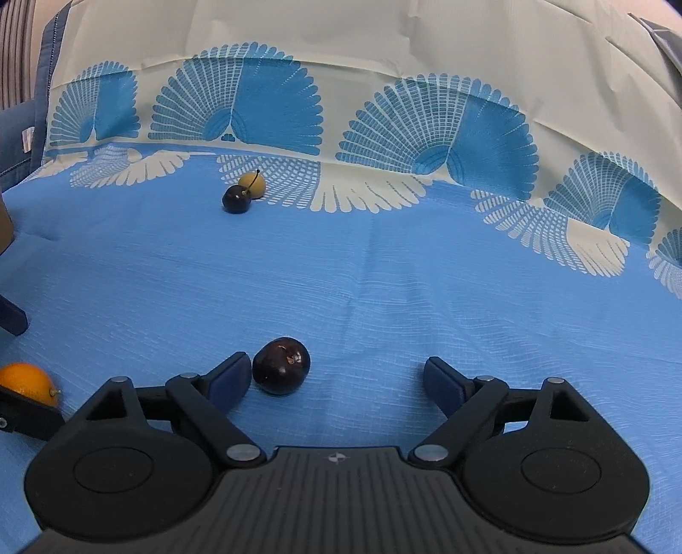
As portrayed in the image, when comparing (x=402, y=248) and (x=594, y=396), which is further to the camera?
(x=402, y=248)

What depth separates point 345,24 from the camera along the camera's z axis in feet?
1.025

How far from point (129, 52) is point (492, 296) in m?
0.619

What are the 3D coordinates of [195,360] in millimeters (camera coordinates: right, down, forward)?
(-73, 39, 150)

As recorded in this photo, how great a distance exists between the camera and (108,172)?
0.348 m

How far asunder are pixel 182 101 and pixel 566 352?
53.4 cm

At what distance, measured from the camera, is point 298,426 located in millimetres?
130

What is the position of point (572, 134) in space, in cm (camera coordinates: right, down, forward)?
(32.5, -20.9, 31.6)

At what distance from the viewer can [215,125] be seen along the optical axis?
38.8 centimetres

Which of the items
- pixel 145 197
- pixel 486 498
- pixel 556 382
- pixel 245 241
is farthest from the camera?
pixel 145 197

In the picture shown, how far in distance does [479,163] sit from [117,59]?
1.993ft

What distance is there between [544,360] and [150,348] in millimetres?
235

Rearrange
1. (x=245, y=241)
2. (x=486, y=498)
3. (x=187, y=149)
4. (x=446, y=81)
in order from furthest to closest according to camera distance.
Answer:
(x=187, y=149) > (x=446, y=81) > (x=245, y=241) > (x=486, y=498)

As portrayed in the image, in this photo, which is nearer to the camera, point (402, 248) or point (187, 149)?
point (402, 248)

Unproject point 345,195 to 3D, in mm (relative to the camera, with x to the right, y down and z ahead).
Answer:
(7, -92, 317)

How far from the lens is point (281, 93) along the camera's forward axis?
1.188 feet

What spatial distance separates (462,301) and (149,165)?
0.411 m

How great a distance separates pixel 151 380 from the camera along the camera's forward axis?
13.6 cm

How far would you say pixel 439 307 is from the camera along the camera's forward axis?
0.200 meters

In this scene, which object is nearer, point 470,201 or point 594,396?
point 594,396

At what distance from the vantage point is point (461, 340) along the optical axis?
17.8 centimetres

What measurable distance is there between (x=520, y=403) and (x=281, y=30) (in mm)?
467

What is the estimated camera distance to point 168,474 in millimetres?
46
